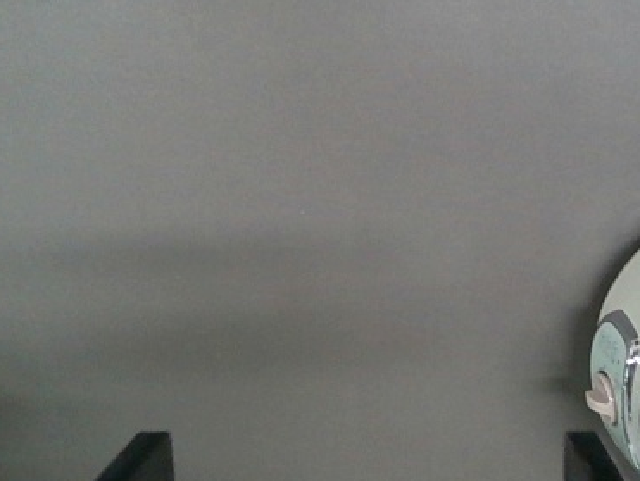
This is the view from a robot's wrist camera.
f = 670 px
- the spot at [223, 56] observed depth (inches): 21.5
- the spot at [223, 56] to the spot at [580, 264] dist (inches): 13.6
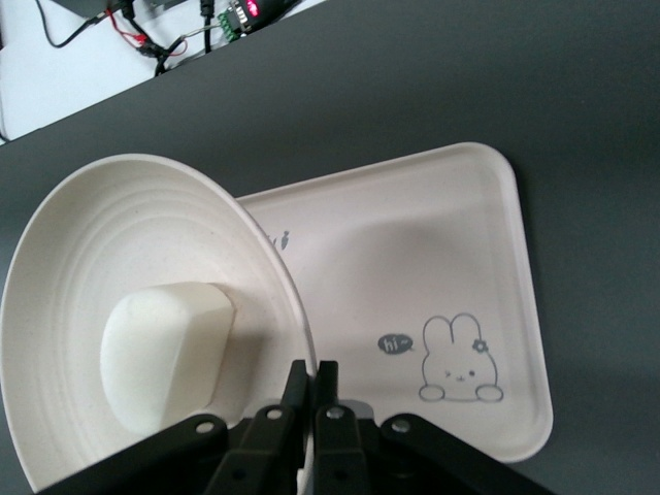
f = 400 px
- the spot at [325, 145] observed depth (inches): 13.4
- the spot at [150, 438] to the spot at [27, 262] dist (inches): 5.6
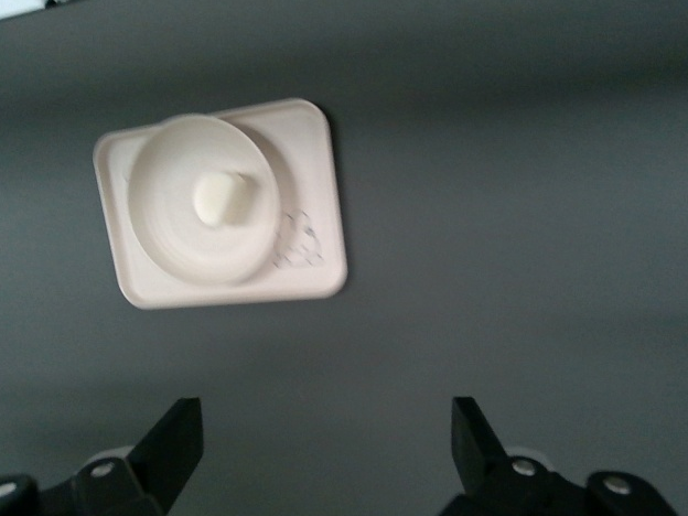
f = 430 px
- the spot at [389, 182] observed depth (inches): 18.2
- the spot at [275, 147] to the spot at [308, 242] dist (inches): 4.5
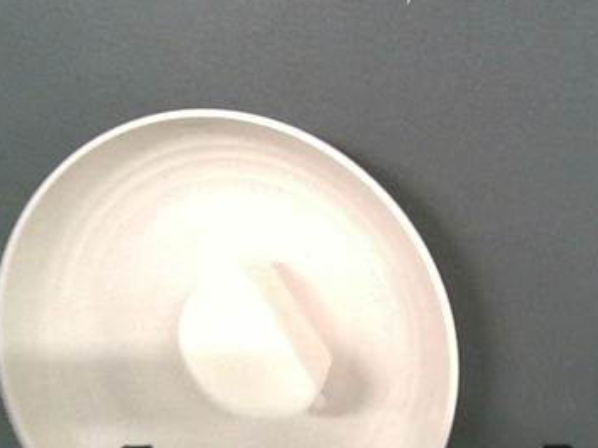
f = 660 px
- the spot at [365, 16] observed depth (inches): 10.5
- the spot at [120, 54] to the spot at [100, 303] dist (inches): 4.3
